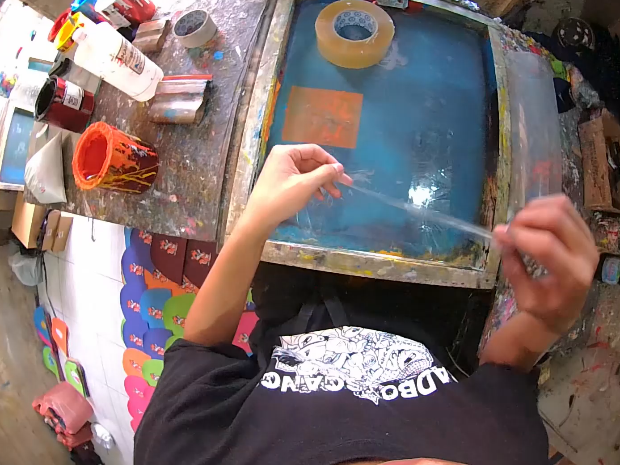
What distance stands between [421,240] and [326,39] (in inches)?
14.93

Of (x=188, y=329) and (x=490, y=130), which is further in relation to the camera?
(x=490, y=130)

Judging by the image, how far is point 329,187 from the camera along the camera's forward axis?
35.2cm

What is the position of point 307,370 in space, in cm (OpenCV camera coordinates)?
(-0.4, 16.6, 30.0)

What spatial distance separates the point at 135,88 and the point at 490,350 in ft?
2.492

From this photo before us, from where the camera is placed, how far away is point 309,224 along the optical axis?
1.448 ft

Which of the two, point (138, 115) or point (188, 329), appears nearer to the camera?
point (188, 329)

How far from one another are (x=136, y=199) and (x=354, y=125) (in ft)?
1.419

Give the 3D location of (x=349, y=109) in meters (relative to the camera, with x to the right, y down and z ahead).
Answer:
(0.065, -0.205, 0.423)

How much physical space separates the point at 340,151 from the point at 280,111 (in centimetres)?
12.5

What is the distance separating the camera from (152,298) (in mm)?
1091

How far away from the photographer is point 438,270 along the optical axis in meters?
0.394

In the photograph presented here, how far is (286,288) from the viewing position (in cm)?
47.8

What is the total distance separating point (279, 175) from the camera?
296 millimetres

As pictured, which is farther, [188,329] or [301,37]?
[301,37]

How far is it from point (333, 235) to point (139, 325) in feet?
3.939

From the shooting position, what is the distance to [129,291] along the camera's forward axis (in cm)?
110.3

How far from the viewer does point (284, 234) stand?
1.468ft

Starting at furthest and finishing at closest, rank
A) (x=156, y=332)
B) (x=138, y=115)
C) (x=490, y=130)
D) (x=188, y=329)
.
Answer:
(x=156, y=332) > (x=138, y=115) > (x=490, y=130) > (x=188, y=329)

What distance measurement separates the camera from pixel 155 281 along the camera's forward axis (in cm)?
110.0

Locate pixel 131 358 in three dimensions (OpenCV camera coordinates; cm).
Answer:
(-95.6, 67.8, 112.3)

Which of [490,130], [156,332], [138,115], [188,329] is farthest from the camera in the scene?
[156,332]

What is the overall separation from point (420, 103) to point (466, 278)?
30.8 cm
